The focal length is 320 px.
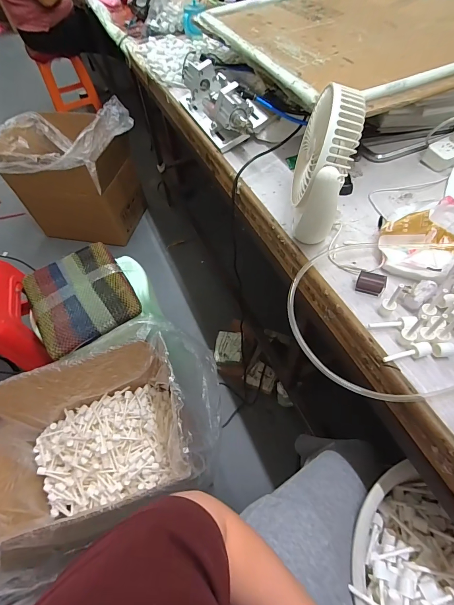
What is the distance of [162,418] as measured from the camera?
0.910m

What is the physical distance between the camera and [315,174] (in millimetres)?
416

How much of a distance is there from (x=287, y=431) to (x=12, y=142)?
1698mm

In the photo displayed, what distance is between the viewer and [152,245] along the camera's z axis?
5.168ft

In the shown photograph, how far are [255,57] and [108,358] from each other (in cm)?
75.6

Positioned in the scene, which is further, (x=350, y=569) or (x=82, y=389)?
(x=82, y=389)

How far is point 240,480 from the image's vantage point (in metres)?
1.000

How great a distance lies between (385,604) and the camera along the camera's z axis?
0.407 m

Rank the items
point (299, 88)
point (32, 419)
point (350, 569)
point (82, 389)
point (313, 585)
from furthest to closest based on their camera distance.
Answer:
point (32, 419)
point (82, 389)
point (299, 88)
point (350, 569)
point (313, 585)

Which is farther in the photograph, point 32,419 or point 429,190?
point 32,419

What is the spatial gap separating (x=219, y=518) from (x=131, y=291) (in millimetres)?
652

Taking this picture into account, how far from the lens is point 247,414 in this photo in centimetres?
113.9

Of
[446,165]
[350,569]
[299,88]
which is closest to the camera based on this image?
[350,569]

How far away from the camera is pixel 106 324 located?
792 mm

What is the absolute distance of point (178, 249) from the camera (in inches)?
61.76

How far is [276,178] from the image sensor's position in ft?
2.192

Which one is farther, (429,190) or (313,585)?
(429,190)

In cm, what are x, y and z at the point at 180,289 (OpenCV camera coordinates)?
(-20.6, -5.9, 139.1)

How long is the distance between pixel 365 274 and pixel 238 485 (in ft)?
2.671

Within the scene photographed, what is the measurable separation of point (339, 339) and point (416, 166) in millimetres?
435

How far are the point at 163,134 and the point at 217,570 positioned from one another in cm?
167.8

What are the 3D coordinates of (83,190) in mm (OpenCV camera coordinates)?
(-638, -498, 1407)

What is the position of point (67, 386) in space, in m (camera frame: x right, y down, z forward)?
(-0.376, 0.198, 0.745)
